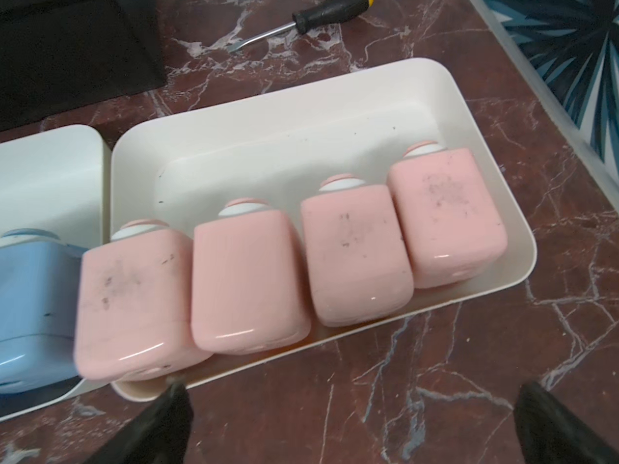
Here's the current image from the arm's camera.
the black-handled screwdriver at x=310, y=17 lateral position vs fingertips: 45 mm left
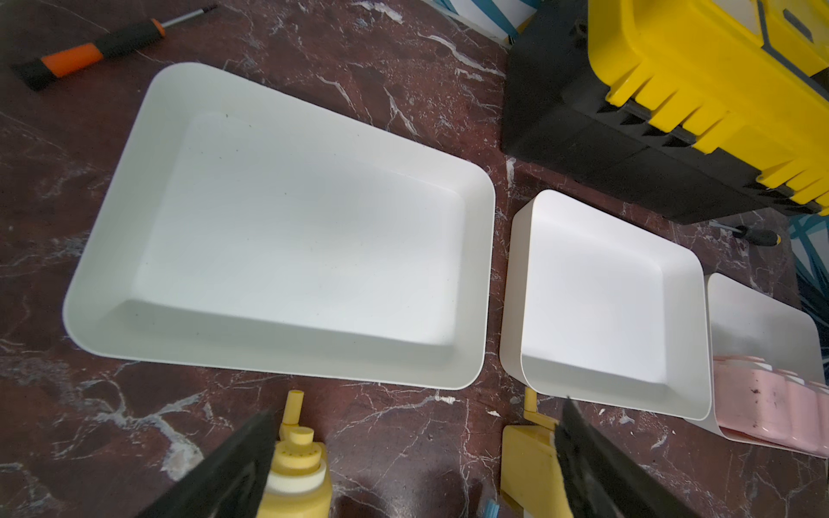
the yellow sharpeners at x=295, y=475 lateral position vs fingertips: 62 mm left
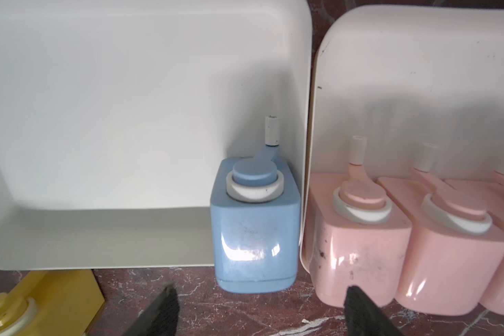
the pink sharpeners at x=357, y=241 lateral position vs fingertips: 56 mm right
